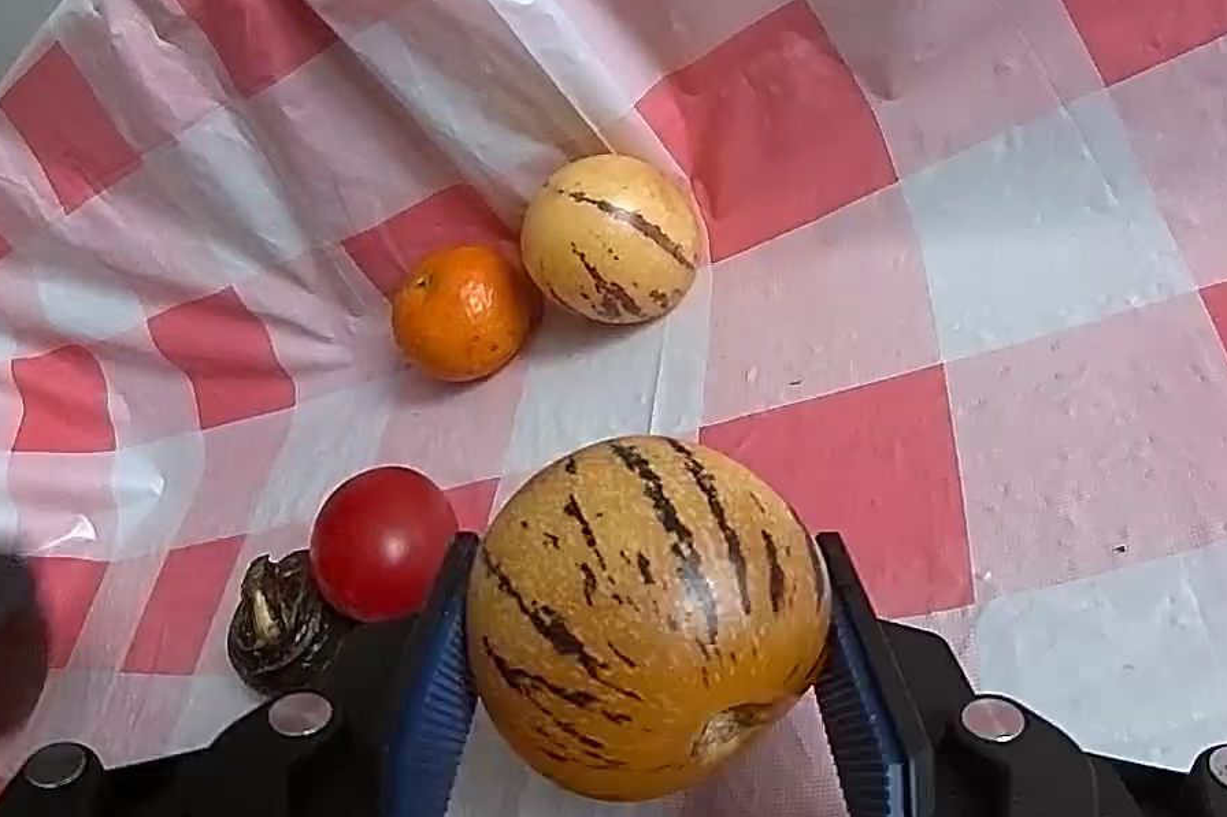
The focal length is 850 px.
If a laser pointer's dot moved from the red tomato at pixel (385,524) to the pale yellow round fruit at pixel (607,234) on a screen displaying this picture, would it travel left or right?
right
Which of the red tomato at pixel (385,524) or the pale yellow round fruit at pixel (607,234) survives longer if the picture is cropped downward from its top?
the red tomato
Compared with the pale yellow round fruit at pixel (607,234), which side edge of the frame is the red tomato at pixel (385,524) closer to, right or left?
left
